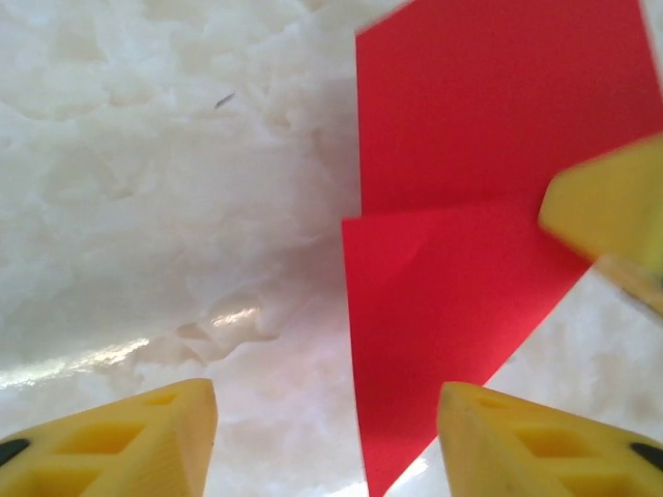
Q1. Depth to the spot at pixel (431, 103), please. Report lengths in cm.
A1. It's 14.0 centimeters away.

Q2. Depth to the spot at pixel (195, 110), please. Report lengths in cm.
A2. It's 20.1 centimeters away.

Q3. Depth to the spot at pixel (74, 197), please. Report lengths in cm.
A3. It's 17.8 centimeters away.

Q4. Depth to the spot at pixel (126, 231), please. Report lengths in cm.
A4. It's 18.3 centimeters away.

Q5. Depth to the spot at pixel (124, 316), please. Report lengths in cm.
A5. It's 17.8 centimeters away.

